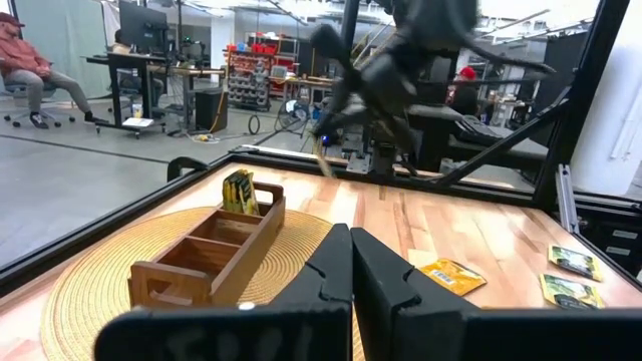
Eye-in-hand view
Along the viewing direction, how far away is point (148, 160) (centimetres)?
roughly 290 centimetres

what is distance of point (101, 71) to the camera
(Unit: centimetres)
roughly 424 centimetres

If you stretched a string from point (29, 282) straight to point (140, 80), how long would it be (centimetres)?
roughly 406 centimetres

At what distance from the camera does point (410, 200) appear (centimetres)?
roughly 65 centimetres

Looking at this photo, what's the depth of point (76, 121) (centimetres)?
roughly 375 centimetres

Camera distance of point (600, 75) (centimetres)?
roughly 61 centimetres

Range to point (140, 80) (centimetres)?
roughly 373 centimetres

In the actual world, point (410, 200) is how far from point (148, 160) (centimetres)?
roughly 285 centimetres

